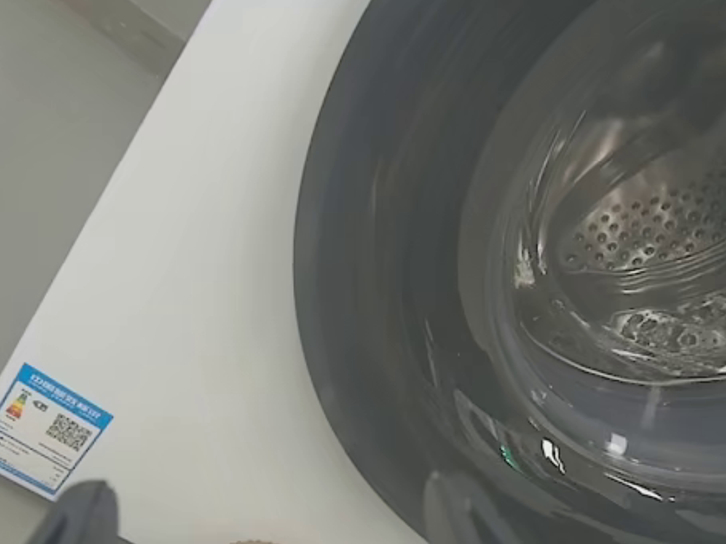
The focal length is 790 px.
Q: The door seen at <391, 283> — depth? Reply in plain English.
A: That's 385 mm.
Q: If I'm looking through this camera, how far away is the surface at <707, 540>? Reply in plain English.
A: Estimated at 466 mm.
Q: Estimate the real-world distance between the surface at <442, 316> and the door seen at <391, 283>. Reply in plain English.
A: It comes to 36 mm.
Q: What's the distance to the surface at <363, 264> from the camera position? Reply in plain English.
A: Approximately 379 mm.
